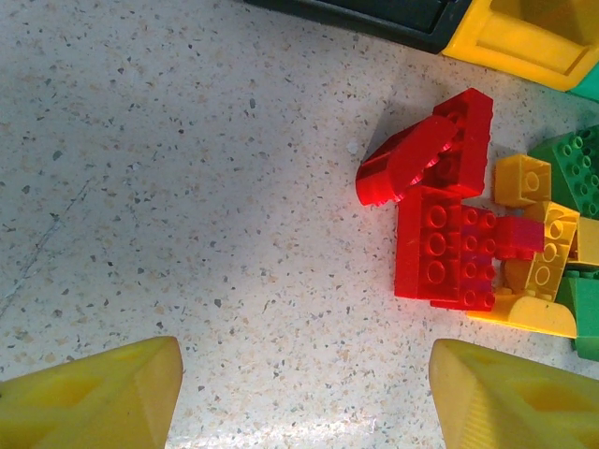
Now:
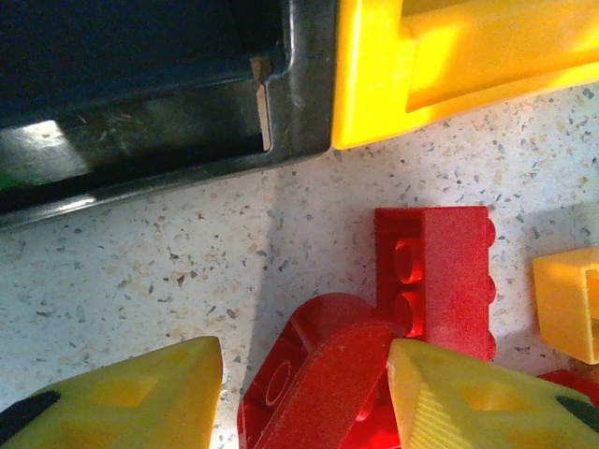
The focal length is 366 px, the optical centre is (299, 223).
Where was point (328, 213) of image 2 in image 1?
[415, 99]
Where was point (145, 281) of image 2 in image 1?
[334, 88]
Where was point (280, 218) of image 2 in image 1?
[395, 90]
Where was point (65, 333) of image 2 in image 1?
[293, 93]
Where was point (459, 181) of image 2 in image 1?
hidden
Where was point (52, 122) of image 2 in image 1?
out of view
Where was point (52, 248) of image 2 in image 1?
[300, 53]
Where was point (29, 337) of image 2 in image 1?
[278, 87]
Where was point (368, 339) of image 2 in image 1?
[446, 124]
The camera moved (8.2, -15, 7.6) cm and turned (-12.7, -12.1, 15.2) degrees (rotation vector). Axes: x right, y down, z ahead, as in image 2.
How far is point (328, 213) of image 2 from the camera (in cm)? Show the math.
In image 1: (415, 99)
Lens distortion: small
With the camera's turn undone = (415, 99) rotated by (12.7, 12.1, -15.2) degrees = (470, -63)
Shift in y = -63 − 213 = -276 px
Pixels from centre = -63 − 223 = -286 px
Depth = (focal length × move down − pixels from centre × move ahead) ÷ shift = (366 × (-15) − (-286) × 7.6) ÷ (-276) = (-5490 − (-2173.6)) ÷ (-276) = -3316.4 ÷ (-276) = 12.0 cm
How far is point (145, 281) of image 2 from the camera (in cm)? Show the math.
In image 1: (334, 88)
Lens distortion: small
With the camera's turn undone = (334, 88) rotated by (12.7, 12.1, -15.2) degrees = (368, -37)
Shift in y = -37 − 281 = -318 px
Pixels from centre = -37 − 223 = -260 px
Depth = (focal length × move down − pixels from centre × move ahead) ÷ shift = (366 × (-15) − (-260) × 7.6) ÷ (-318) = (-5490 − (-1976)) ÷ (-318) = -3514 ÷ (-318) = 11.1 cm
